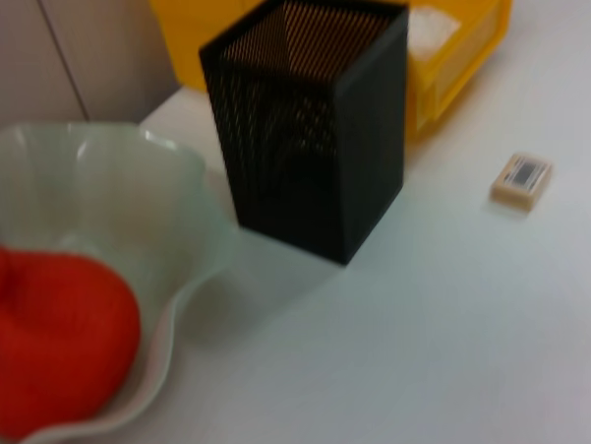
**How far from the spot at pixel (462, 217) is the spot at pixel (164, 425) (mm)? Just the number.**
187

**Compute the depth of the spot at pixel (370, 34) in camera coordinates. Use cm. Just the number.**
30

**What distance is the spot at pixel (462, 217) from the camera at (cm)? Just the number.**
33

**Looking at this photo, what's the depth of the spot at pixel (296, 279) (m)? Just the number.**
0.31

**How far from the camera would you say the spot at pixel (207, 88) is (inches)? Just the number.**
11

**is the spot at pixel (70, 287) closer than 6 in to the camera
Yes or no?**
no

